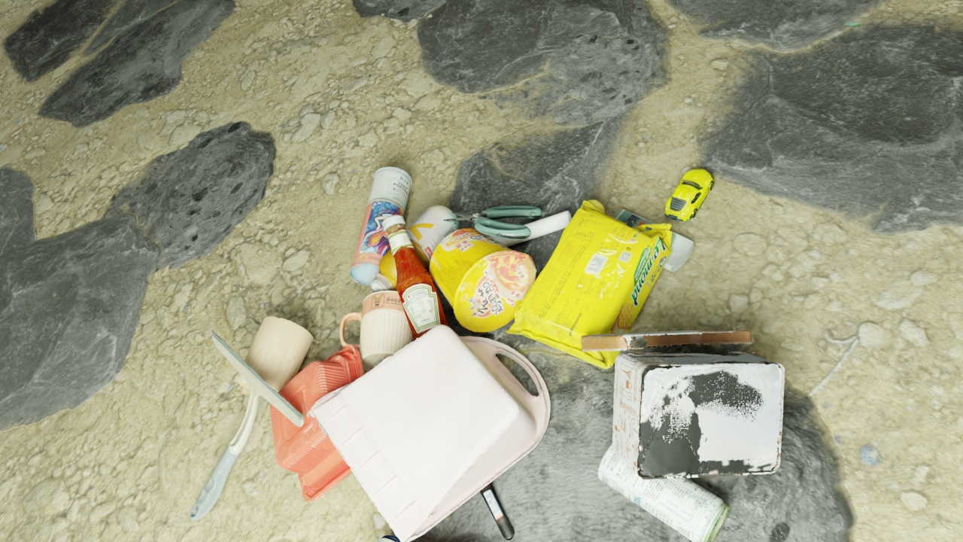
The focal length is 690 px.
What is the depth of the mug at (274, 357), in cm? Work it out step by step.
Edges: (293, 321), (263, 379)
Real span parallel to the image plane ≈ 10.2 cm
Span in pixels = sqrt((293 - 263)^2 + (379 - 321)^2) = 65 px
Distance = focal length * real span / span in pixels = 690 * 10.2 / 65 = 108.3 cm
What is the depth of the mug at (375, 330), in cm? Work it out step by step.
Edges: (342, 345), (402, 305)
Real span parallel to the image plane ≈ 10.9 cm
Span in pixels = sqrt((402 - 342)^2 + (345 - 305)^2) = 72 px
Distance = focal length * real span / span in pixels = 690 * 10.9 / 72 = 104.5 cm
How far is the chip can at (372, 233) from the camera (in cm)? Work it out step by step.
Edges: (395, 166), (366, 285)
Real span parallel to the image plane ≈ 21.1 cm
Span in pixels = sqrt((395 - 366)^2 + (285 - 166)^2) = 122 px
Distance = focal length * real span / span in pixels = 690 * 21.1 / 122 = 119.3 cm
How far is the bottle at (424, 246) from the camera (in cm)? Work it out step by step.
Edges: (447, 207), (374, 289)
Real span parallel to the image plane ≈ 17.7 cm
Span in pixels = sqrt((447 - 374)^2 + (289 - 207)^2) = 110 px
Distance = focal length * real span / span in pixels = 690 * 17.7 / 110 = 111.0 cm
